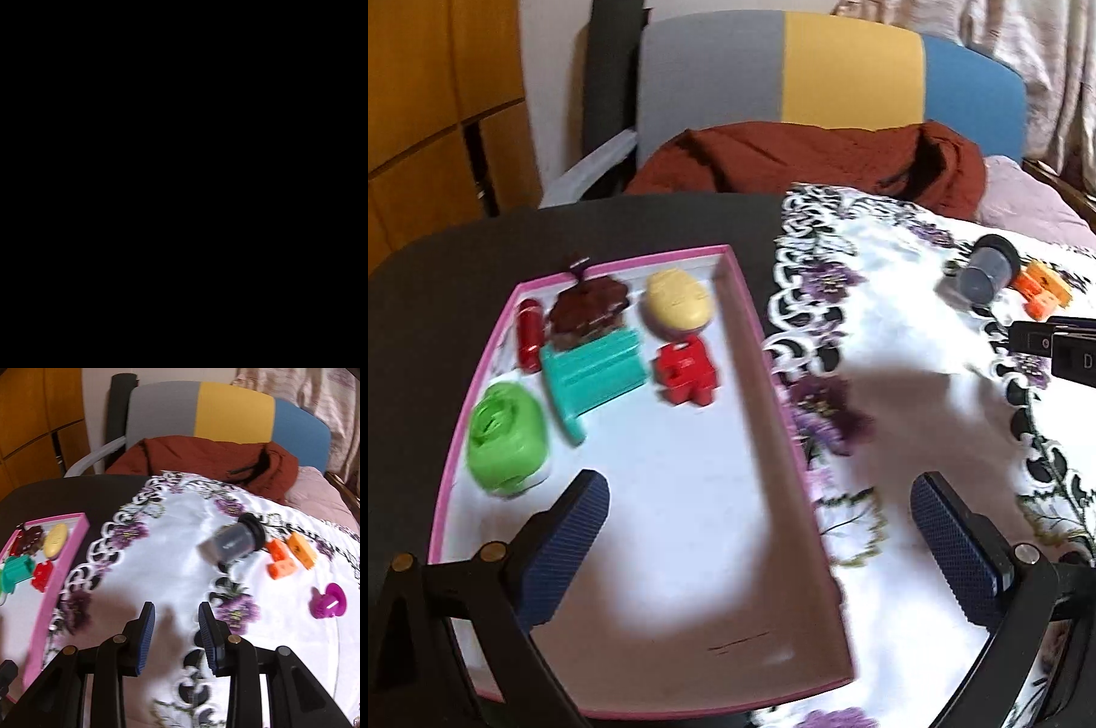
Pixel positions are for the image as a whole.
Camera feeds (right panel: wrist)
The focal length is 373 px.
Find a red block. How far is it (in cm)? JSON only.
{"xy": [684, 372], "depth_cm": 21.9}
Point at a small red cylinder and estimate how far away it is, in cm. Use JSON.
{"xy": [528, 329], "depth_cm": 23.9}
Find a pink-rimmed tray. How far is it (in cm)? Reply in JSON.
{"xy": [756, 360], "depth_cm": 22.1}
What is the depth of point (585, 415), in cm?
21.1
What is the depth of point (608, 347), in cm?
20.5
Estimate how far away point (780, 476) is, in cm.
18.4
